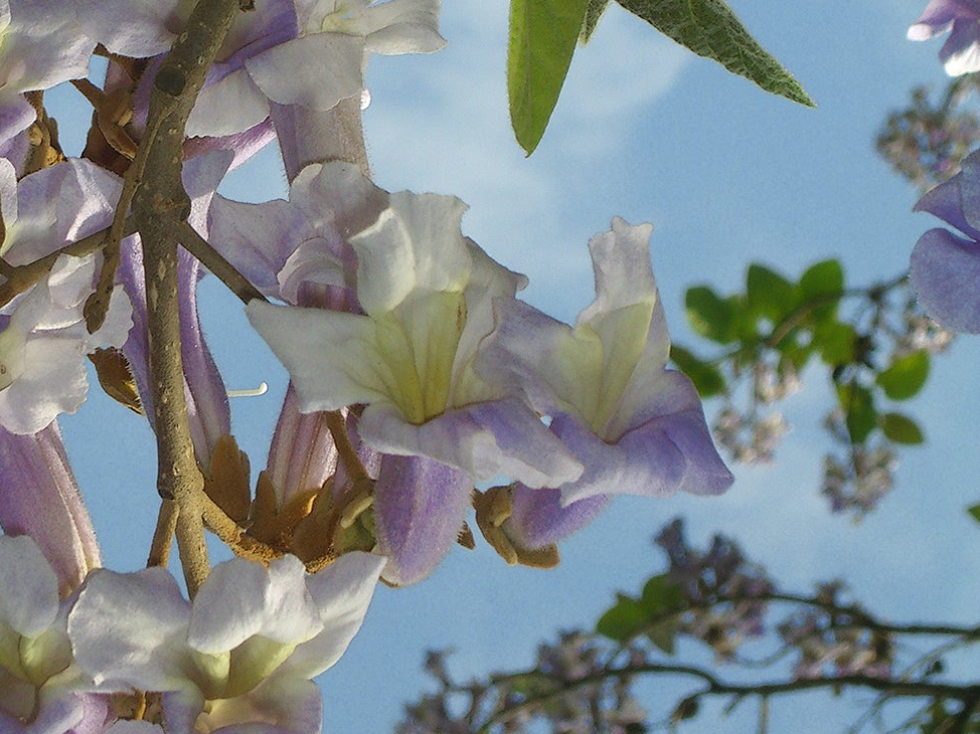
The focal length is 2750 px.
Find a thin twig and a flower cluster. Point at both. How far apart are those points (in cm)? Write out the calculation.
Thin twig: pixel (171, 394), depth ≈ 42.4 cm
Flower cluster: pixel (84, 11), depth ≈ 44.3 cm
Gap across the image ≈ 6.1 cm
Depth gap = 44.3 - 42.4 = 1.9 cm
Distance = √(gap across the image² + depth gap²) = √(6.1² + 1.9²) = 6.4 cm
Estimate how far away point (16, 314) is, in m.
0.43
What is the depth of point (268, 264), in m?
0.45
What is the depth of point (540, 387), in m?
0.41
